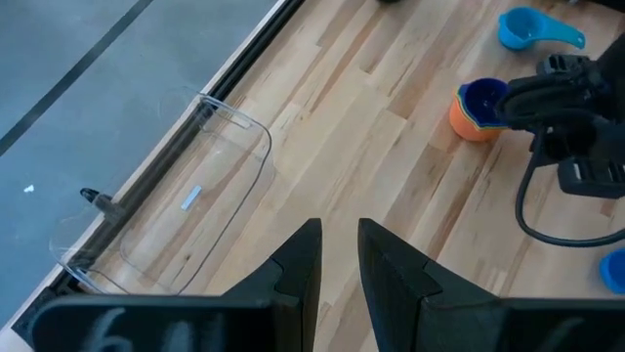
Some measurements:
In terms of distance to the camera, between the basket at pixel (187,209) and the spot at pixel (282,54) the larger belongs to the spot at pixel (282,54).
The estimated distance from the basket at pixel (187,209) to the spot at pixel (307,115) is 23.5 cm.
Depth-wise, the spot at pixel (148,70) exceeds the spot at pixel (375,84) by 110.1 cm.
